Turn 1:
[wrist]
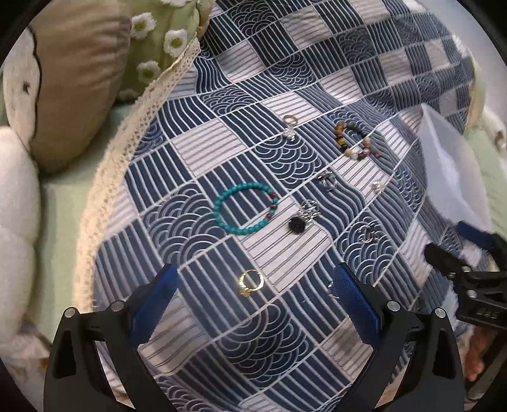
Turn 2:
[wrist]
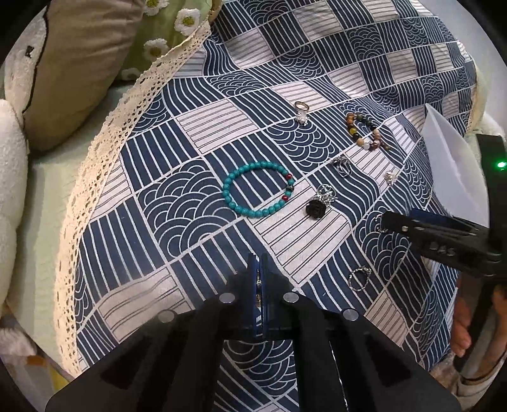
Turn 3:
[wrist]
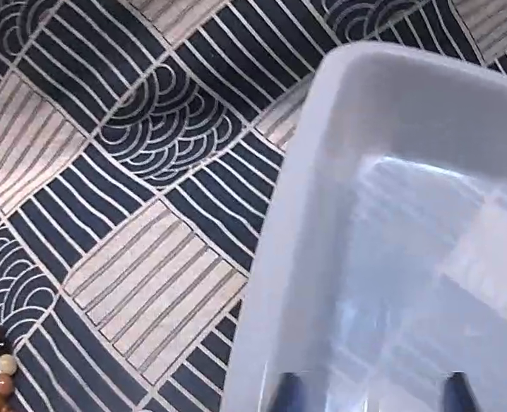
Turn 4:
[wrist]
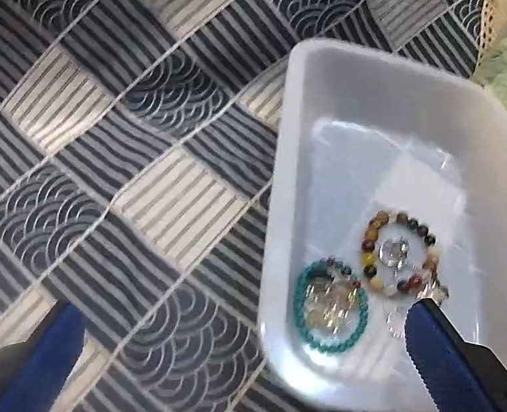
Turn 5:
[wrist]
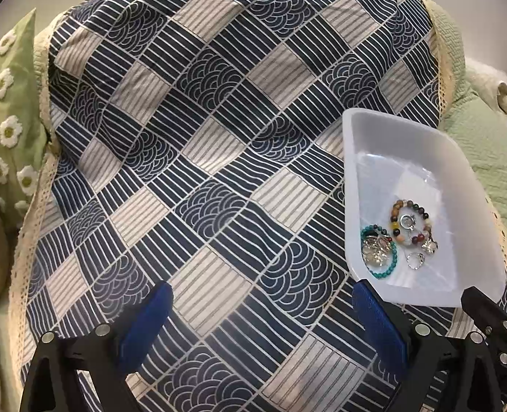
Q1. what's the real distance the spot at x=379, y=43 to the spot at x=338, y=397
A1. Roughly 17.5 inches.

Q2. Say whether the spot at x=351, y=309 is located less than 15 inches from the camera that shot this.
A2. Yes.

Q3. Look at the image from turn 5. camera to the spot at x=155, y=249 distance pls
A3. Roughly 9.7 inches.

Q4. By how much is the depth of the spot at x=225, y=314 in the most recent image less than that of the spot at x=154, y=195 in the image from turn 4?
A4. 3.5 inches.

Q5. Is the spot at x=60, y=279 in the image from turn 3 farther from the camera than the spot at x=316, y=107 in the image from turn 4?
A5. No.

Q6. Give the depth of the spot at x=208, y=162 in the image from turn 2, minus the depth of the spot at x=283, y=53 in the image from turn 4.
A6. -5.8 inches.

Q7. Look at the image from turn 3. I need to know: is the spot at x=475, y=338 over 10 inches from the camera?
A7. No.

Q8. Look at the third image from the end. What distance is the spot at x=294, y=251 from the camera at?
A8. Roughly 5.9 inches.

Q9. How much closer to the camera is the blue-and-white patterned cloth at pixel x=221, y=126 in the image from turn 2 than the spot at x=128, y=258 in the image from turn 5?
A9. 1.5 inches.

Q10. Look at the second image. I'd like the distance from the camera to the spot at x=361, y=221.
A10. Roughly 7.0 inches.

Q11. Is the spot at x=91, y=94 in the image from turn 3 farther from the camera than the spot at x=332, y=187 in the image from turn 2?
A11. Yes.

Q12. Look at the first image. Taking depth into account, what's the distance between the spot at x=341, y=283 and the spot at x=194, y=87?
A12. Roughly 12.7 inches.

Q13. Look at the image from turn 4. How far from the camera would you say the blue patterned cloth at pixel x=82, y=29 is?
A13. Roughly 11.0 inches.

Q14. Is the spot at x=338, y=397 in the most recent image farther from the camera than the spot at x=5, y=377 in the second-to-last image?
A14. Yes.

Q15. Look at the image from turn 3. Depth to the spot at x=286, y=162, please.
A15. Roughly 7.0 inches.

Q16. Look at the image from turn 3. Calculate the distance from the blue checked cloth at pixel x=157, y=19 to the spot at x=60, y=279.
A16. Roughly 5.9 inches.

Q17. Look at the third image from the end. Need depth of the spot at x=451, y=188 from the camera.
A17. Roughly 10.2 inches.

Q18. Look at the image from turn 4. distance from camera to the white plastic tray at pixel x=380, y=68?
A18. Roughly 13.0 inches.

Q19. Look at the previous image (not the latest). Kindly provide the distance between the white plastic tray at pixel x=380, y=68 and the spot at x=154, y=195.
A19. Roughly 8.5 inches.

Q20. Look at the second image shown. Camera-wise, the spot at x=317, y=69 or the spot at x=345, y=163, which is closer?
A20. The spot at x=345, y=163.

